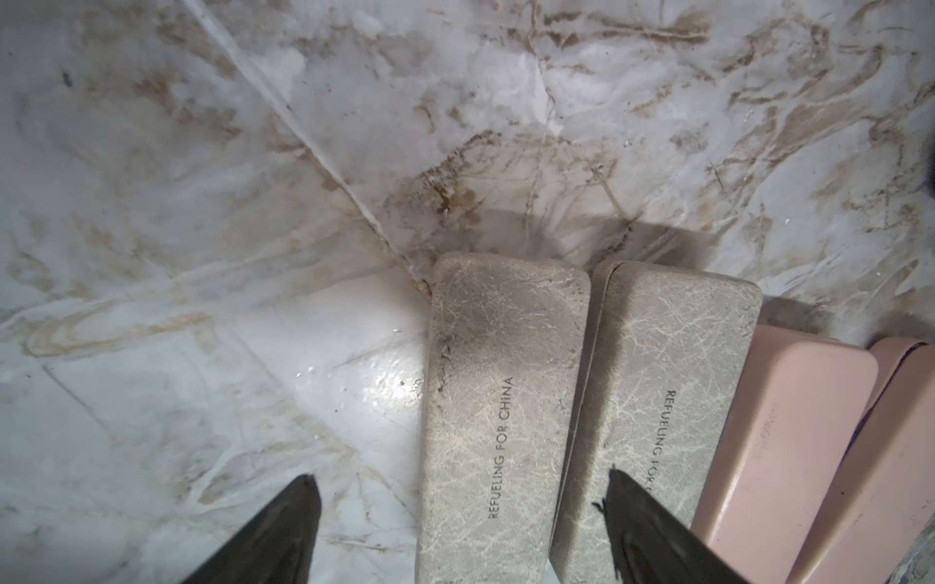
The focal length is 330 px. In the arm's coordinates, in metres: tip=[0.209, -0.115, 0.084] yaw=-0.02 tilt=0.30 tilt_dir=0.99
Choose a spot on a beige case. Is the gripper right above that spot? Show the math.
Beige case: at (806, 380)
Going straight down, the gripper lands at: (445, 411)
Offset right in the image ≈ 0.179 m
Offset up in the image ≈ 0.000 m
Image right, in the arm's axes = (cos(yaw), sin(yaw)) = (cos(-0.02), sin(-0.02)) = (1.000, -0.020)
Image up, in the arm's axes = (-sin(yaw), cos(yaw)) = (0.020, 1.000)
Move = offset right * image right + offset up * image up = 0.179 * (1.000, -0.020) + 0.000 * (0.020, 1.000) = (0.179, -0.004) m
New position = tip + move = (0.209, -0.115) + (0.179, -0.004) = (0.388, -0.119) m
Distance to move = sqrt(0.179^2 + (-0.004)^2) = 0.179 m
Lined up (within 0.02 m)? 0.179 >= 0.02, so no
